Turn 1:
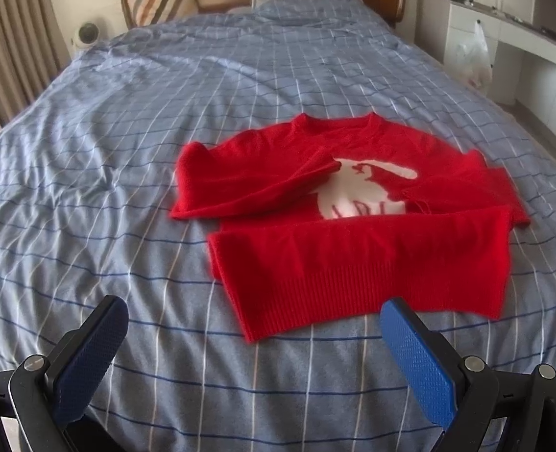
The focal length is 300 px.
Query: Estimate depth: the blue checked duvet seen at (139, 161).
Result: I'd say 43.9 centimetres.
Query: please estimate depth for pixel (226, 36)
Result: The camera is 106.3 centimetres from pixel (226, 36).
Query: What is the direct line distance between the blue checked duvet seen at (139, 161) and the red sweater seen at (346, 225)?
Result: 33.9 centimetres or so.
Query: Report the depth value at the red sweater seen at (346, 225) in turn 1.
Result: 29.4 centimetres from the camera.
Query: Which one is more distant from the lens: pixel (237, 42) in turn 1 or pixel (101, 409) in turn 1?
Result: Looks like pixel (237, 42) in turn 1.
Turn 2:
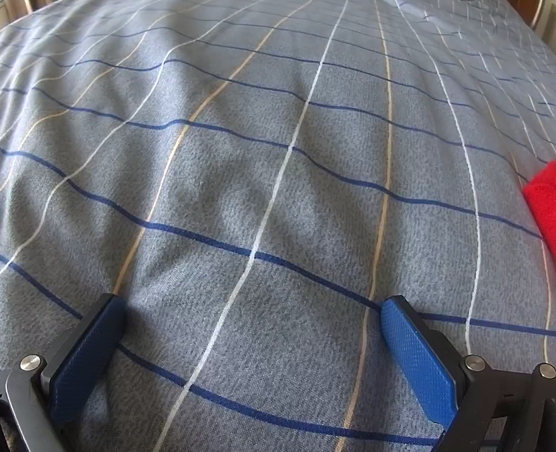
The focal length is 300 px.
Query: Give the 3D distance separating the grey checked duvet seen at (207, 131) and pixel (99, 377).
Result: Straight line: 10.9 centimetres.
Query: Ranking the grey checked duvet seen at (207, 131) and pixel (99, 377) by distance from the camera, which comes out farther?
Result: The grey checked duvet seen at (207, 131), it's more distant.
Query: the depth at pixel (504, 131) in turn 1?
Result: Looks like 47.7 centimetres.
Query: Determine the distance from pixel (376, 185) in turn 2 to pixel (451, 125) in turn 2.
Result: Roughly 8.9 centimetres in a straight line.
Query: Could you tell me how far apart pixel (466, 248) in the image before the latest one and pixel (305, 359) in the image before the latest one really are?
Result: roughly 20.6 centimetres
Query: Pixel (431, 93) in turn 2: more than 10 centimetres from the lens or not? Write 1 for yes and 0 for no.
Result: 1
